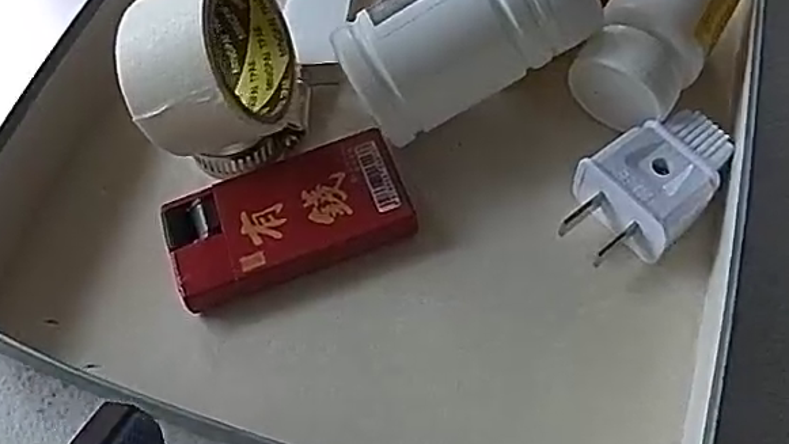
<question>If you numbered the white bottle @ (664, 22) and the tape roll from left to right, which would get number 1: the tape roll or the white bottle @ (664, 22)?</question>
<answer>the tape roll</answer>
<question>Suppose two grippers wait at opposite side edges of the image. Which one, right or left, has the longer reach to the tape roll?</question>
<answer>right</answer>
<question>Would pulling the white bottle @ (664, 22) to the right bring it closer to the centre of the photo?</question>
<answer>no</answer>
